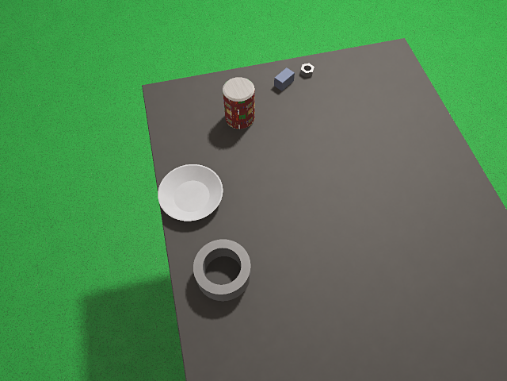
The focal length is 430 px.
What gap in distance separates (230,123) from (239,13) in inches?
64.85

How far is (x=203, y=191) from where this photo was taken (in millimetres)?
974

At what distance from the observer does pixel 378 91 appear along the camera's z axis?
1123 mm

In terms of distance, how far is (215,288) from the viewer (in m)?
0.819

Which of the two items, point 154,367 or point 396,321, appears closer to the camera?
point 396,321

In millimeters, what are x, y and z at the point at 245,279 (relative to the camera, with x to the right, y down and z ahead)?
(-16, 173, 828)

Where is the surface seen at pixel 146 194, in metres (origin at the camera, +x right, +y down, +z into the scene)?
(-0.472, 0.019, 1.879)

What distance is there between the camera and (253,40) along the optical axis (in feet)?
7.703

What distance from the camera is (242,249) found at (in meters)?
0.858

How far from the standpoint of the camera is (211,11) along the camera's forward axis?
2.468 meters

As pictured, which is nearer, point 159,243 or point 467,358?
point 467,358

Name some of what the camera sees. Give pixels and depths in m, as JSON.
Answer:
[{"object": "plate", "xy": [190, 192], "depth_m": 0.973}]

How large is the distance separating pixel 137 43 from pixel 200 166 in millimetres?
1636

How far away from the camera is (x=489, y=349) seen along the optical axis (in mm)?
808

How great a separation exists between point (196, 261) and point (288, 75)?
1.816 feet

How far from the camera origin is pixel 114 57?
7.516 ft

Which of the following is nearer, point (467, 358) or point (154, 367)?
point (467, 358)

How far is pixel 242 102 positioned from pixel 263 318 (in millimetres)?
474
